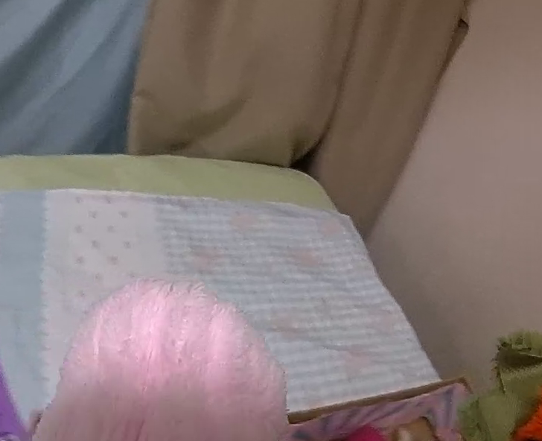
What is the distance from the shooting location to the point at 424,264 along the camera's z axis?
89.5 cm

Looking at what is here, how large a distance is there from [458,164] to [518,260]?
21.7cm

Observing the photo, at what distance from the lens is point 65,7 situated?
0.725 meters

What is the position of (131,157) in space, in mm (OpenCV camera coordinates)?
(-247, -119, 803)

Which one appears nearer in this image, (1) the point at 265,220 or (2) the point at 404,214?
(1) the point at 265,220

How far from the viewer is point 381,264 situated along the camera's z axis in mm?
1017

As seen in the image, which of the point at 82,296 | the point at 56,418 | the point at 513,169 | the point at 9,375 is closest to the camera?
the point at 56,418

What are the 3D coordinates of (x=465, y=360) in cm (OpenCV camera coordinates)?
(37.2, 23.5, 77.1)

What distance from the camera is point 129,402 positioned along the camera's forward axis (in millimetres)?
68

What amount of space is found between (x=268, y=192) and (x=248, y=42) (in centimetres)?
27.8

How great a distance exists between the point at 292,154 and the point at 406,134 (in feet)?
0.765

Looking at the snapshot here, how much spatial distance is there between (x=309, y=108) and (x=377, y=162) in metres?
0.197

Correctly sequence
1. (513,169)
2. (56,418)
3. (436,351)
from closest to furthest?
(56,418) → (513,169) → (436,351)

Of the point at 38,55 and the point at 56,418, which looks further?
the point at 38,55

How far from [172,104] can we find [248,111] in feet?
0.432

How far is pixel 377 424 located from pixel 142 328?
445 millimetres

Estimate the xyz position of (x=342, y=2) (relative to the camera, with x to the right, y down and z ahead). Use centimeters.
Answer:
(13.0, -35.5, 68.3)

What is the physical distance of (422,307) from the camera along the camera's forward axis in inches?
35.07

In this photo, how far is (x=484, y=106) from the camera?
0.753m

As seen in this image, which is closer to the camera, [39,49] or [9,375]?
[9,375]

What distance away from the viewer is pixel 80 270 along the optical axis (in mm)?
587

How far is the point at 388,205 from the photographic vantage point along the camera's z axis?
100.0 cm

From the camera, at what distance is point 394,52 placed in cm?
78.5
